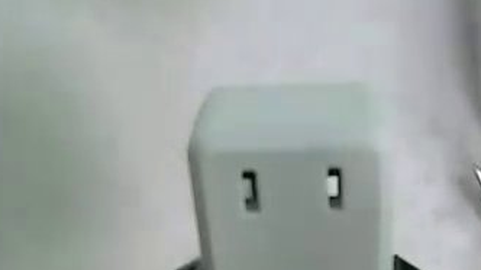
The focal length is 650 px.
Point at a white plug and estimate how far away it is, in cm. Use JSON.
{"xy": [289, 169], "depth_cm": 9.5}
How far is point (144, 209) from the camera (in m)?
0.207
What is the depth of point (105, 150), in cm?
20.0
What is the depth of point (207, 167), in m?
0.095
